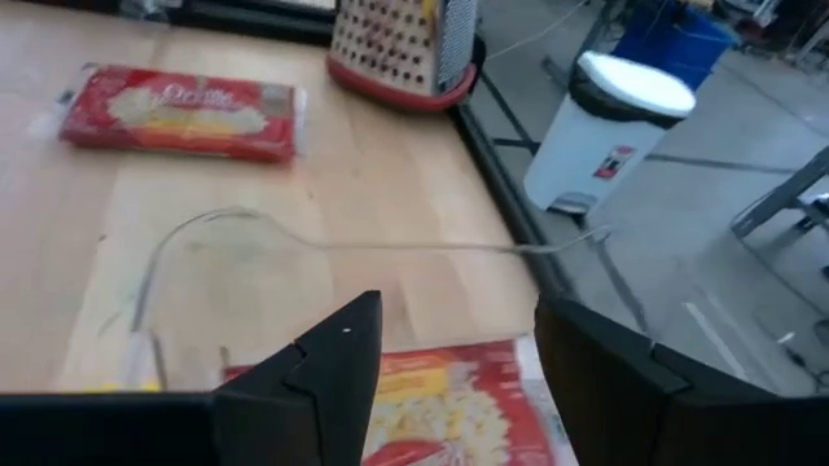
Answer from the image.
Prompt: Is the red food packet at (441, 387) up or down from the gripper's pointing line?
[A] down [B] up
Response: [A] down

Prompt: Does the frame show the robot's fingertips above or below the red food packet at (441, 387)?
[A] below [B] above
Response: [B] above

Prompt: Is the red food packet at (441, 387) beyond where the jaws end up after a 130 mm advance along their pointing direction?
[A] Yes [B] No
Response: [B] No

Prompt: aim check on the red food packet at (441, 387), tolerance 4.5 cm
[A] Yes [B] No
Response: [B] No

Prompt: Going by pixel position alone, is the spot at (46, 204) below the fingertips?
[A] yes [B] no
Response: [B] no

